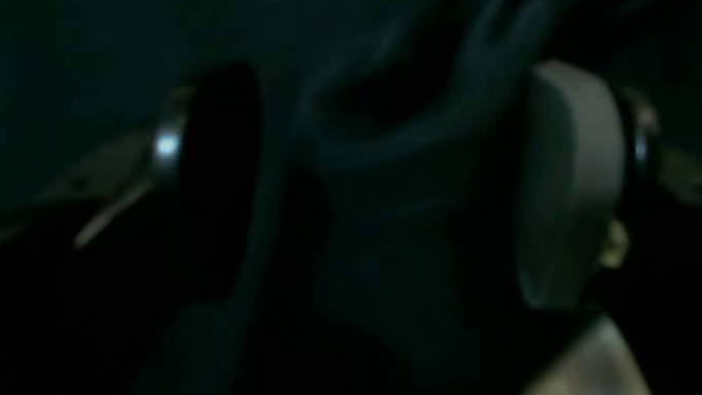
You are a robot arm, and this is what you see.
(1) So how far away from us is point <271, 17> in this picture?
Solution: 16.8 cm
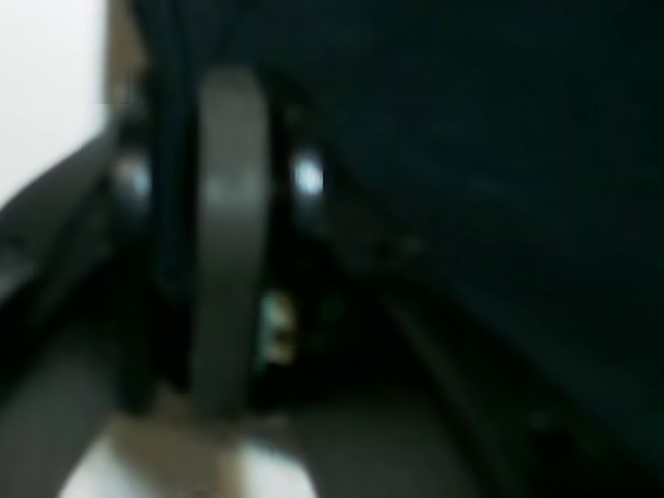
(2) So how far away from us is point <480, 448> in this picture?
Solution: 6.6 cm
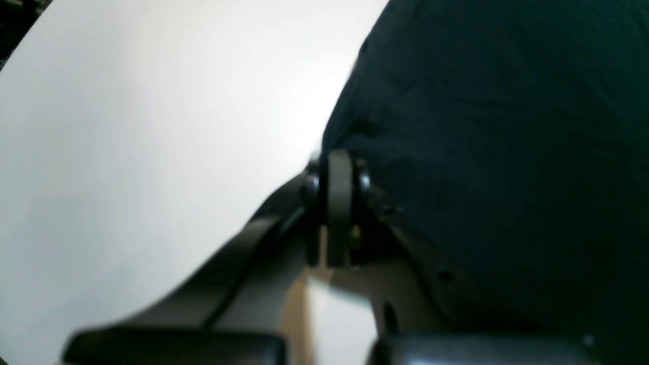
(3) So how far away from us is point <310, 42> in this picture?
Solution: 20.4 cm
